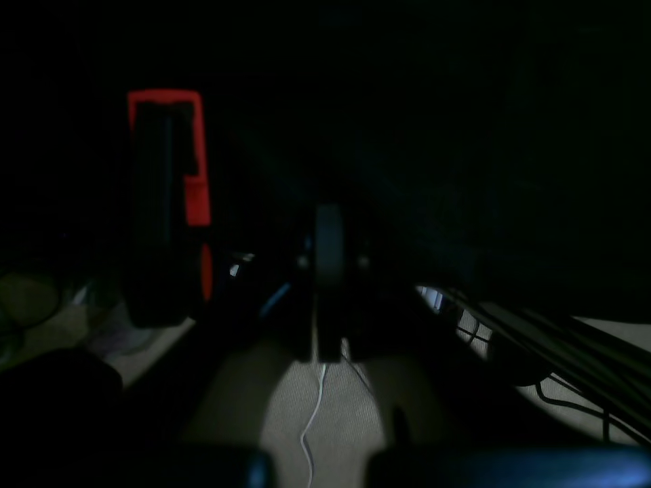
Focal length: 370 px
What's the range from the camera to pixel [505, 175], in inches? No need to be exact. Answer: ~7 inches.
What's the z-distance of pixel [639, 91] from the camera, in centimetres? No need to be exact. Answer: ~17 centimetres.
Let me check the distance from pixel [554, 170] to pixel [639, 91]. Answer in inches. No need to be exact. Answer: ~2 inches.
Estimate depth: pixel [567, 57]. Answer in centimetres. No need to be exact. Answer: ~17 centimetres.
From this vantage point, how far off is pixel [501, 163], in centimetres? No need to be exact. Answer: ~17 centimetres.
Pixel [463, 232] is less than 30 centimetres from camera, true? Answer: Yes.
